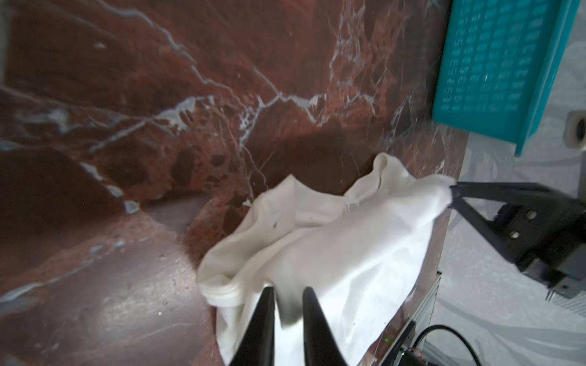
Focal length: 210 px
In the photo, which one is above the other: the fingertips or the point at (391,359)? The fingertips.
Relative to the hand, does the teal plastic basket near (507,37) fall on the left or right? Right.
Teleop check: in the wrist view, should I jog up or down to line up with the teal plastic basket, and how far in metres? 0.119 m up.
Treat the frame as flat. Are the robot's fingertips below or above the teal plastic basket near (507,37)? Below.
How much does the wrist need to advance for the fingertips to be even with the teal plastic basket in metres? About 0.197 m.
